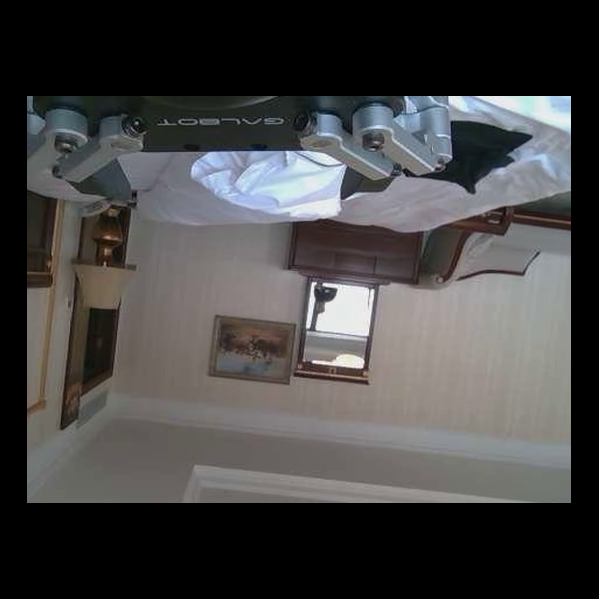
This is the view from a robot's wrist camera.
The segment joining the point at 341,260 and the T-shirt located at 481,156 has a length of 2.9 m.
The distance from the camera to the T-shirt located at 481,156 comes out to 1.1 m.
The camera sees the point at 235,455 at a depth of 3.8 m.
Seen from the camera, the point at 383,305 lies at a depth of 4.5 m.
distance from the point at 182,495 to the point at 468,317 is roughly 3.1 m
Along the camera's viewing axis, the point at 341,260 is 4.0 m out.
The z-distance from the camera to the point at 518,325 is 4.6 m.
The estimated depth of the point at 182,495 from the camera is 3.0 m.
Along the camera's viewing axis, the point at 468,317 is 4.6 m out.
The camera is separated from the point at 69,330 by 3.1 m.
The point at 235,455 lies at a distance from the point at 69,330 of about 1.7 m.
